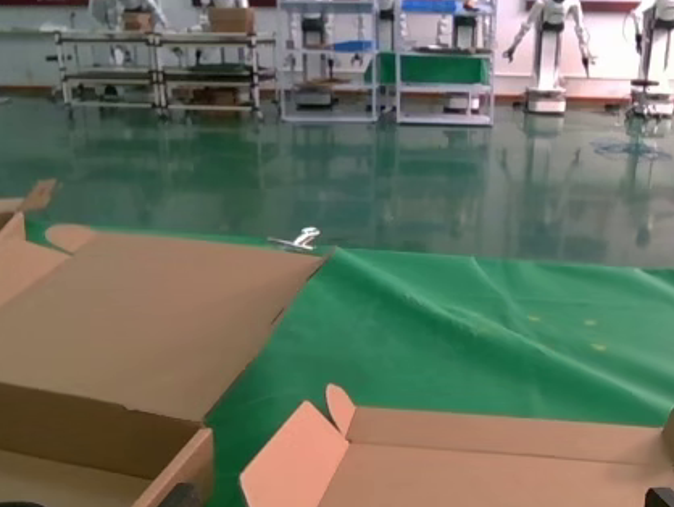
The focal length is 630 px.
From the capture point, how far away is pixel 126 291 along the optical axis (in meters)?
0.562

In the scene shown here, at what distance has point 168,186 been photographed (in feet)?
11.972

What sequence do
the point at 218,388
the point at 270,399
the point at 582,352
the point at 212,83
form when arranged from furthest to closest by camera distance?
the point at 212,83 → the point at 582,352 → the point at 270,399 → the point at 218,388

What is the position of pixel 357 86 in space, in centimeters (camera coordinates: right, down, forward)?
(17.5, -140.1, 529.8)

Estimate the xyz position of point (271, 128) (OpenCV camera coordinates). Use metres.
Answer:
(-0.516, -1.007, 5.157)

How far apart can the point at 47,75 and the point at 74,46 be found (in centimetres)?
54.7

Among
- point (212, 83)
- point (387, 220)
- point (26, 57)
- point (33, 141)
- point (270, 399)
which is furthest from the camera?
point (26, 57)

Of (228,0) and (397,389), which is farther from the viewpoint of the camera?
(228,0)

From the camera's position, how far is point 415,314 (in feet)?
2.190

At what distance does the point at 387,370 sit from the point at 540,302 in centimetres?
23.1

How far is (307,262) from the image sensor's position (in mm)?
601

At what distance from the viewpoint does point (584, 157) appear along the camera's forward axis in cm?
405.0

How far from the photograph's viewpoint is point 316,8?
17.300ft

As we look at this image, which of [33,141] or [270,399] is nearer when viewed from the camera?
[270,399]

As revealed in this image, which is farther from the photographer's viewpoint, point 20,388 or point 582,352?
point 582,352

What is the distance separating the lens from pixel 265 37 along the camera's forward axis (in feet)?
17.477

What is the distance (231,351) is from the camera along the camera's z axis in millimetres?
482

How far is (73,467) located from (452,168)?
3680 mm

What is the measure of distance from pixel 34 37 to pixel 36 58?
0.193 m

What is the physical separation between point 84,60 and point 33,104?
651mm

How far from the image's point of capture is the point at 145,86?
593.9 cm

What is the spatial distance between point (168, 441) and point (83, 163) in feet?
13.257

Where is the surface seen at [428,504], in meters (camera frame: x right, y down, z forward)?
(0.056, 0.152, 0.382)
